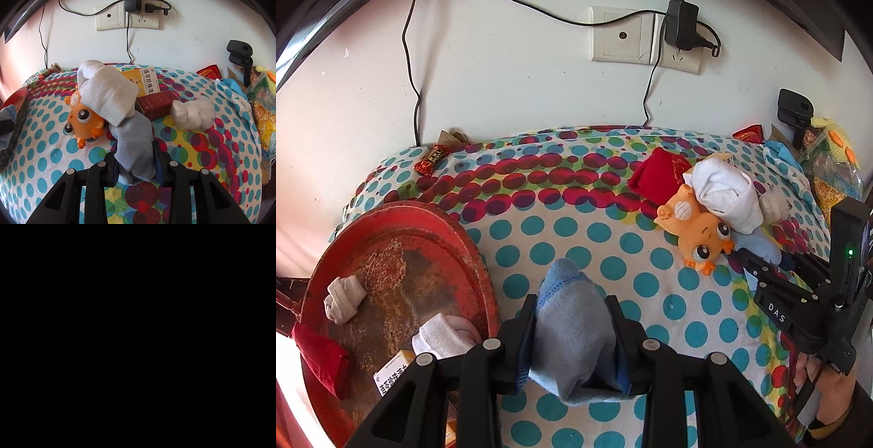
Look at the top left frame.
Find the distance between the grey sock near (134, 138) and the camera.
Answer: roughly 3.7 inches
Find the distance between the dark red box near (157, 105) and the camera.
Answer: roughly 5.5 inches
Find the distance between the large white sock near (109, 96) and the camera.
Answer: roughly 3.5 inches
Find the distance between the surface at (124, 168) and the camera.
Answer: roughly 3.3 inches
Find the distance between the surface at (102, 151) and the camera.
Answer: roughly 4.9 inches
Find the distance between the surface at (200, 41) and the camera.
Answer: roughly 7.6 inches
